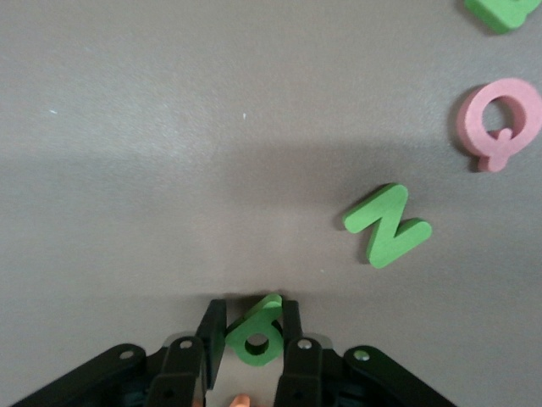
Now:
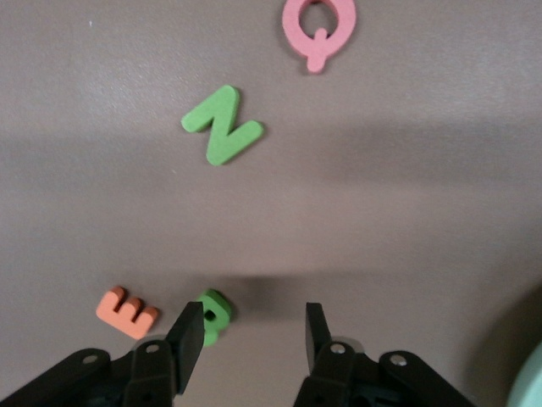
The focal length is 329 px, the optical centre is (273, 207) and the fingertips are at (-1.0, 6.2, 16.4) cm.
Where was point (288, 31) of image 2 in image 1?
[470, 131]
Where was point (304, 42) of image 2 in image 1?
[486, 142]
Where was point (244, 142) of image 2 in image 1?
[412, 244]
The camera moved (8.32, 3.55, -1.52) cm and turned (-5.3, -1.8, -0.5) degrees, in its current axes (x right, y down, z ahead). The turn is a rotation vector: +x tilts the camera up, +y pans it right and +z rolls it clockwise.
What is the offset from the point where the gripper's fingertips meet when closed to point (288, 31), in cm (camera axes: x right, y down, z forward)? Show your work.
Same point in image 1: (470, 131)
Lens distortion: small
Corrected for the turn = (470, 131) rotated by (5.3, 1.8, 0.5) degrees = (491, 98)
Parallax in x = 491 − 288 = 203 px
Pixels from centre = 491 − 273 = 218 px
Depth = (focal length × move right − pixels from centre × move ahead) / parallax = (329 × 8.32 − 218 × (-1.52)) / 203 = (2737.28 − (-331.36)) / 203 = 3068.64 / 203 = 15.1 cm
Right of the camera = (x − centre x) × depth / focal length = (288 − 273) × 15.1 / 329 = 0.7 cm
Down from the camera = (y − centre y) × depth / focal length = (31 − 207) × 15.1 / 329 = -8.1 cm
Offset = (right, down, depth) − fingertips = (0.7, -8.1, 15.1) − (-1.0, 6.2, 16.4) = (1.7, -14.3, -1.3) cm
Would the fingertips close on that exact spot? no
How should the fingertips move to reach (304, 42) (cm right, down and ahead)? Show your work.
Same point in image 1: (486, 142)
Lens distortion: small
Corrected for the turn = (486, 142) rotated by (5.3, 1.8, 0.5) degrees = (507, 110)
Parallax in x = 507 − 304 = 203 px
Pixels from centre = 507 − 273 = 234 px
Depth = (focal length × move right − pixels from centre × move ahead) / parallax = (329 × 8.32 − 234 × (-1.52)) / 203 = (2737.28 − (-355.68)) / 203 = 3092.96 / 203 = 15.2 cm
Right of the camera = (x − centre x) × depth / focal length = (304 − 273) × 15.2 / 329 = 1.4 cm
Down from the camera = (y − centre y) × depth / focal length = (42 − 207) × 15.2 / 329 = -7.6 cm
Offset = (right, down, depth) − fingertips = (1.4, -7.6, 15.2) − (-1.0, 6.2, 16.4) = (2.4, -13.8, -1.2) cm
Would the fingertips close on that exact spot? no
